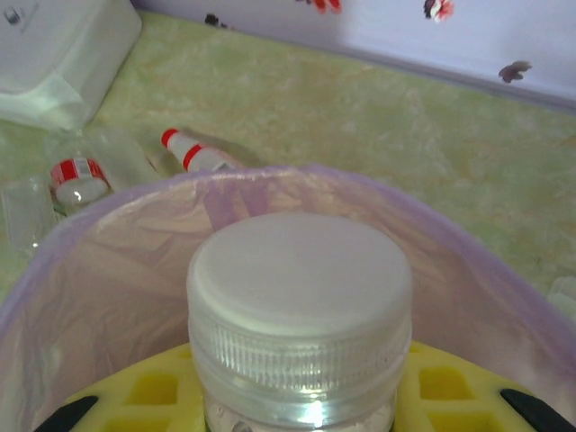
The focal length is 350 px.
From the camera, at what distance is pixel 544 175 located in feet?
1.495

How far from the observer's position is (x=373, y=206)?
0.154 meters

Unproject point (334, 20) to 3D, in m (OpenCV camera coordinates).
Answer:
(0.065, -0.293, 0.518)

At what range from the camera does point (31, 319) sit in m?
0.146

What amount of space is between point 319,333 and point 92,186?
0.492m

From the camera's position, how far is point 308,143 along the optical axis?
0.501 metres

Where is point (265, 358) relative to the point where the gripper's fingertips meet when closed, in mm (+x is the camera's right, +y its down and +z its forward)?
(-5, -16, -42)

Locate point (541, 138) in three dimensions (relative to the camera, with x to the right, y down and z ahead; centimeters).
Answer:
(34.2, -10.7, 47.3)

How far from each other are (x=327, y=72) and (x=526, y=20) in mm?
258

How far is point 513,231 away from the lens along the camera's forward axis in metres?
0.435

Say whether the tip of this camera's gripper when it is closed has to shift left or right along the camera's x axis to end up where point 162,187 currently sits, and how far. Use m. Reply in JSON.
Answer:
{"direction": "left", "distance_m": 0.060}

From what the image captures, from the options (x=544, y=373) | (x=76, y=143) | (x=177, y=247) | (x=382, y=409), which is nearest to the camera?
(x=382, y=409)

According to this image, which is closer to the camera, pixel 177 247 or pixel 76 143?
pixel 177 247

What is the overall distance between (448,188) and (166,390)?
1.518ft

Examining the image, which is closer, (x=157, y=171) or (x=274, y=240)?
(x=274, y=240)

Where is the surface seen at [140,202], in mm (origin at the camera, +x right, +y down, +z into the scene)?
(-68, -7, 159)

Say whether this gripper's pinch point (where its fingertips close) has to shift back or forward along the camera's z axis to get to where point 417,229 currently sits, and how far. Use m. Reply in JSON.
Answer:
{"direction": "forward", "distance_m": 0.054}

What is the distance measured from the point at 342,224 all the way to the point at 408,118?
1.553 ft

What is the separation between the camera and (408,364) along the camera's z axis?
0.073 metres

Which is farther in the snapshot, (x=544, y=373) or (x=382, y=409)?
(x=544, y=373)

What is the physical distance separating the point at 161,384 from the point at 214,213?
115 millimetres

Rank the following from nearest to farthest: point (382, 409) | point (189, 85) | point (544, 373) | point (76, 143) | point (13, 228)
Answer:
point (382, 409)
point (544, 373)
point (13, 228)
point (76, 143)
point (189, 85)

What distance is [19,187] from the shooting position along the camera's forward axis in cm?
45.5

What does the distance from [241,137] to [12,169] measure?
14.04 inches

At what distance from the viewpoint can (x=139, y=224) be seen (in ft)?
0.551

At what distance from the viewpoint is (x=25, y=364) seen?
15.0 centimetres

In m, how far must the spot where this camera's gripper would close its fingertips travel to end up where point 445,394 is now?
0.040
